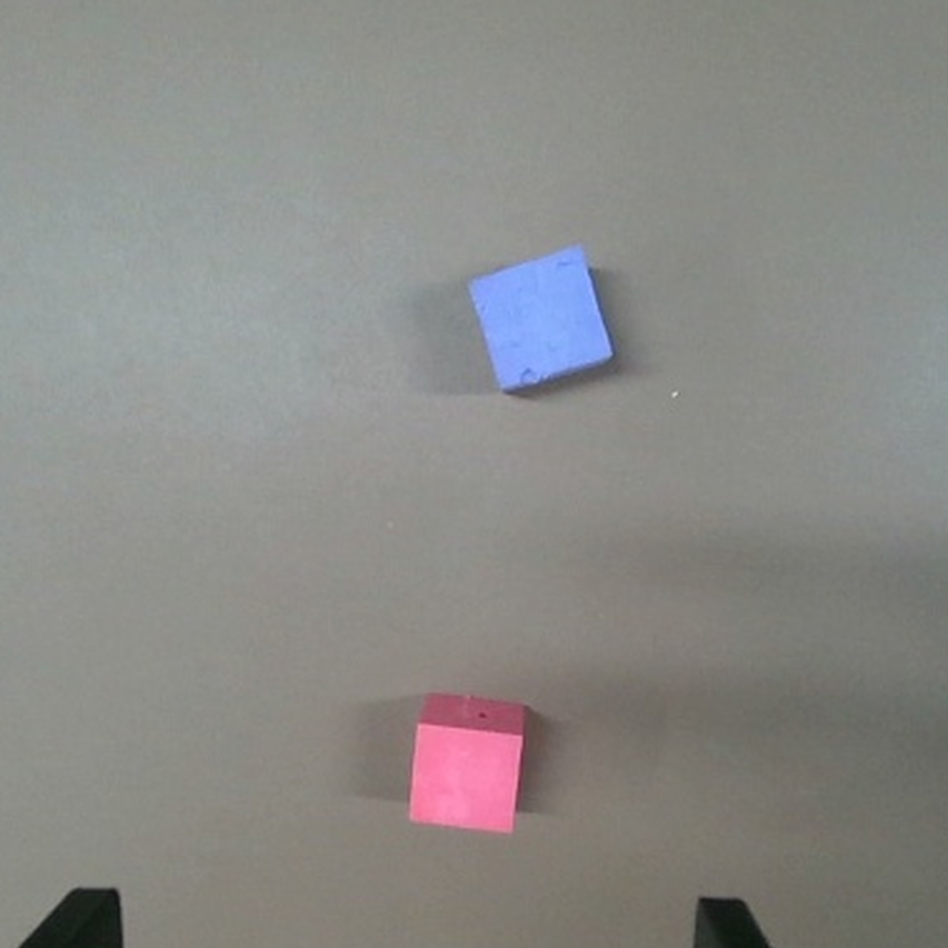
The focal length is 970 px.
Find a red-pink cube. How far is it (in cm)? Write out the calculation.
Position in the image: (471, 739)
Endpoints: (459, 827), (474, 698)
Size in pixels = sqrt((474 - 459)^2 + (827 - 698)^2) = 130 px
True size ≈ 7.7 cm
Distance = focal length * true size / size in pixels = 970 * 7.7 / 130 = 57.5 cm
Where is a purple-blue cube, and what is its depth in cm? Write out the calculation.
Position in the image: (539, 306)
Endpoints: (525, 264), (558, 376)
Size in pixels = sqrt((558 - 525)^2 + (376 - 264)^2) = 117 px
True size ≈ 6.0 cm
Distance = focal length * true size / size in pixels = 970 * 6.0 / 117 = 49.7 cm
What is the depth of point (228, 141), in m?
0.55
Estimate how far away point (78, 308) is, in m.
0.57
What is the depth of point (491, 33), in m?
0.53
